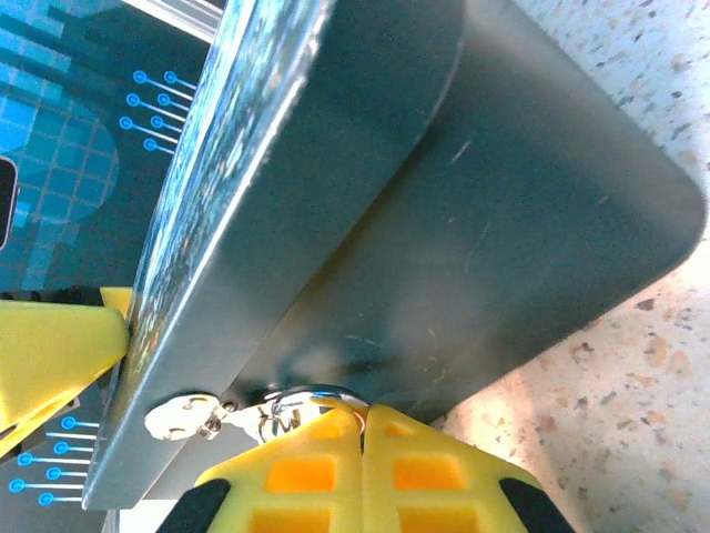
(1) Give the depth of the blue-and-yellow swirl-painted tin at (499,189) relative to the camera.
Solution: approx. 5.7 centimetres
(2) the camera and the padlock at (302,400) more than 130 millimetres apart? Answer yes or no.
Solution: no
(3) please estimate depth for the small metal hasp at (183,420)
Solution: approx. 8.7 centimetres
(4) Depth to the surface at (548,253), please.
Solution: approx. 6.8 centimetres
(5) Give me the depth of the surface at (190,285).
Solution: approx. 6.1 centimetres
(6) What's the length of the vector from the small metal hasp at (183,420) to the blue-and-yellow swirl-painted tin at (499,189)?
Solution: approx. 7.4 centimetres
